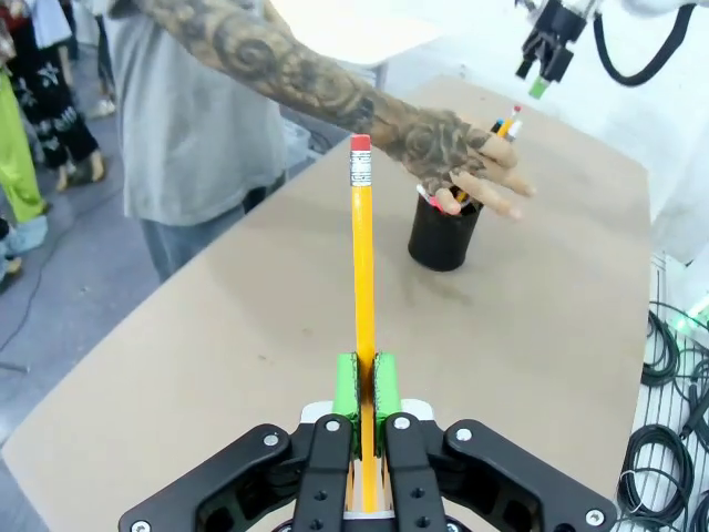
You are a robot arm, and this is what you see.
The distance from the camera to point (x=108, y=213) is 73.9 inches.
Between point (x=263, y=255) and point (x=293, y=366), the one lying at greater depth is point (x=263, y=255).
The 3D distance between point (x=64, y=269) and point (x=263, y=255) comes to 67.3 inches.
In the depth comparison of point (x=53, y=422) and point (x=64, y=269), the closer one is point (x=53, y=422).
